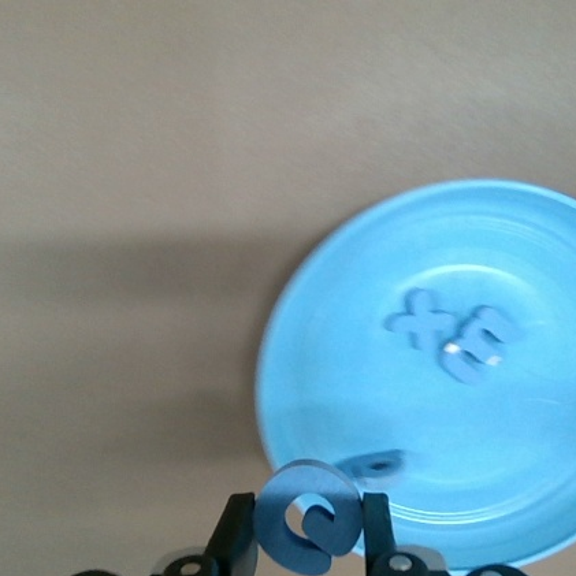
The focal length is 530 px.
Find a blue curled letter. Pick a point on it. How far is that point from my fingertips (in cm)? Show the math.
Where the fingertips would meet: at (307, 523), depth ≈ 16.4 cm
Blue curled letter: at (331, 532), depth ≈ 15.2 cm
Forward = object depth − fingertip depth = 15.2 − 16.4 = -1.2 cm
Right of the fingertips ≈ 0.8 cm
Down from the fingertips ≈ -0.2 cm
Straight-line distance = √(forward² + right² + down²) = √((-1.2)² + 0.8² + (-0.2)²) = 1.5 cm
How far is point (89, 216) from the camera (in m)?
0.245
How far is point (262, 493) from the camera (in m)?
0.150
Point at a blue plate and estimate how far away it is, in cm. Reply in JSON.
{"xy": [471, 348], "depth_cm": 26.1}
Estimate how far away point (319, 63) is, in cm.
23.2
